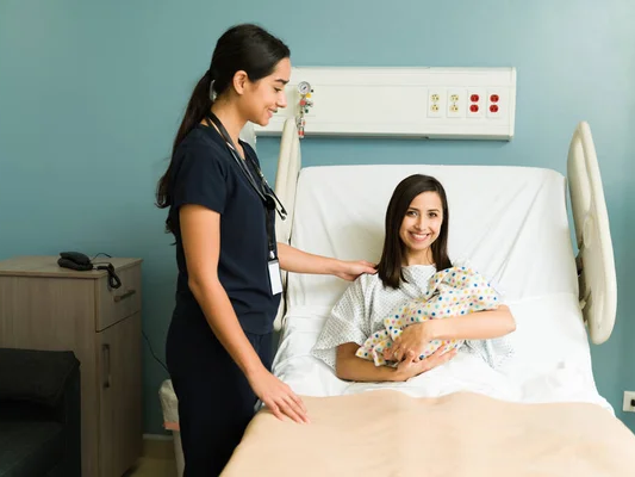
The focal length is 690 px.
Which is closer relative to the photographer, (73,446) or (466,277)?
(466,277)

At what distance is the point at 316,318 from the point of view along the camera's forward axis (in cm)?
213

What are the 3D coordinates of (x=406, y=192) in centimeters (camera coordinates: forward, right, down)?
(204, 26, -13)

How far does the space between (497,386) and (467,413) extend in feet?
1.04

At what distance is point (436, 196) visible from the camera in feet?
6.74

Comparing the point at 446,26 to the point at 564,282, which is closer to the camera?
the point at 564,282

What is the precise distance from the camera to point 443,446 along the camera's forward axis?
4.41ft

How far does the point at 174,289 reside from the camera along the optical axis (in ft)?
9.33

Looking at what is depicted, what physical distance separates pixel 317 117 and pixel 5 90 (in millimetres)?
1322

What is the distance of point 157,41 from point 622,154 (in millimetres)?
1834

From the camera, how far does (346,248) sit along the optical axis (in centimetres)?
225

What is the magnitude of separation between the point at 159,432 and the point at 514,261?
1631 mm

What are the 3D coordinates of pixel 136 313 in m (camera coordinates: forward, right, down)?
(2.68, -0.71, 0.29)

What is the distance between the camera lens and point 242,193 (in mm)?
1518

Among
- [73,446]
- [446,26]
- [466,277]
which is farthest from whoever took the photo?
[446,26]

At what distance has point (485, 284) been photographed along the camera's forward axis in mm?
1845

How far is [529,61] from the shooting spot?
2.59 metres

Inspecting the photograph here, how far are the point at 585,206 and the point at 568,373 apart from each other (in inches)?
22.4

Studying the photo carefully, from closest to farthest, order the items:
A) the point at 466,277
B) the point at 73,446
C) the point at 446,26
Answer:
the point at 466,277, the point at 73,446, the point at 446,26

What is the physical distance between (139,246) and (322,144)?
861 millimetres

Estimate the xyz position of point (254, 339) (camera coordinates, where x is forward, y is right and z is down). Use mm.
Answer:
(1624, -149, 237)

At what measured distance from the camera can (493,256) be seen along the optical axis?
219 centimetres
